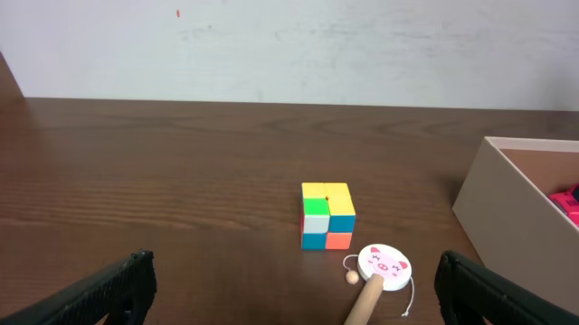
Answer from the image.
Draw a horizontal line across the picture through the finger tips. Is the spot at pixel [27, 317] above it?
no
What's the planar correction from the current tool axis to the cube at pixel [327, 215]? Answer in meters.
0.03 m to the right, 0.10 m down
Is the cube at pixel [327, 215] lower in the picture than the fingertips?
no
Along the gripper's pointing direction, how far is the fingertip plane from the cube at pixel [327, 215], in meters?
0.16 m
